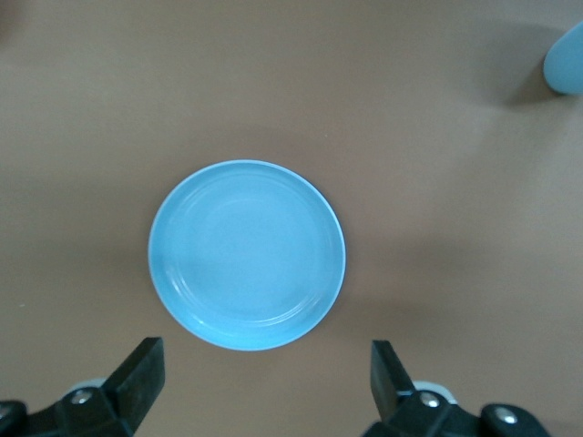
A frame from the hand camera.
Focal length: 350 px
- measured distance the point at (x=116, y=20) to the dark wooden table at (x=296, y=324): Not in the image.
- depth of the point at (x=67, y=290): 38.8 cm.
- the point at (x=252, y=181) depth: 35.8 cm.
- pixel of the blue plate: (x=248, y=256)
